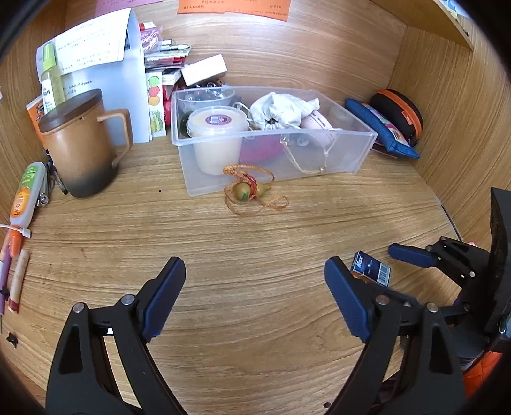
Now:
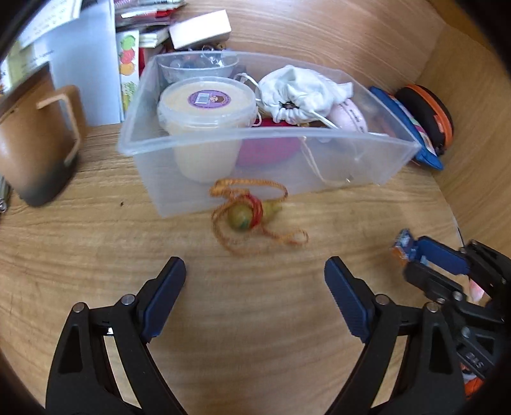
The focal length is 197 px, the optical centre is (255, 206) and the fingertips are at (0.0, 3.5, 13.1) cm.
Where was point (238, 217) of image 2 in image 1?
[240, 192]
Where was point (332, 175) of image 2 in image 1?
[309, 166]
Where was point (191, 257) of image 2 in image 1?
[211, 219]
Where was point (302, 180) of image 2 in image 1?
[286, 172]
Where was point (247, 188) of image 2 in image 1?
[245, 170]
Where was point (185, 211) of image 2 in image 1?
[205, 192]
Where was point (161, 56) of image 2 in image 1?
[178, 91]
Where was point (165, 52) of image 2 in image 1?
[179, 89]
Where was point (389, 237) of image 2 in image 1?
[362, 208]
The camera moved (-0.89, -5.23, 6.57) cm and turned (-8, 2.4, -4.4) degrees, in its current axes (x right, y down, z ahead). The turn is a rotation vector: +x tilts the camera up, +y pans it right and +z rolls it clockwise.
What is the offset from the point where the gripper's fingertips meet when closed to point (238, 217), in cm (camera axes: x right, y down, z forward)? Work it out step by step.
Same point in image 1: (240, 192)
Lens distortion: small
Without the rotation = (240, 192) rotated by (8, -2.4, 4.4) degrees = (233, 162)
Disparity in y = 162 - 217 = -55 px
Pixels from centre = 162 - 206 = -44 px
Depth = (focal length * move down - pixels from centre * move ahead) / disparity = (197 * (-5.23) - (-44) * 6.57) / (-55) = (-1030.31 - (-289.08)) / (-55) = -741.23 / (-55) = 13.5 cm
Right of the camera = (x - centre x) * depth / focal length = (238 - 255) * 13.5 / 197 = -1.2 cm
Down from the camera = (y - centre y) * depth / focal length = (217 - 206) * 13.5 / 197 = 0.8 cm
From the fingertips = (right, down, depth) - fingertips = (-1.2, 0.8, 13.5) - (0.0, 3.5, 13.1) = (-1.2, -2.7, 0.4) cm
Would closing now pinch that exact spot? no
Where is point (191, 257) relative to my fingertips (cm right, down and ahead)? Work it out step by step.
Same point in image 1: (211, 219)
Lens distortion: small
Without the rotation = (211, 219) rotated by (8, -2.4, 4.4) degrees = (202, 188)
Disparity in y = 188 - 257 = -69 px
Pixels from centre = 188 - 206 = -18 px
Depth = (focal length * move down - pixels from centre * move ahead) / disparity = (197 * (-5.23) - (-18) * 6.57) / (-69) = (-1030.31 - (-118.26)) / (-69) = -912.05 / (-69) = 13.2 cm
Right of the camera: about -4.6 cm
Down from the camera: about 3.6 cm
From the fingertips = (right, down, depth) - fingertips = (-4.6, 3.6, 13.2) - (0.0, 3.5, 13.1) = (-4.6, 0.1, 0.1) cm
Would closing now pinch that exact spot? maybe
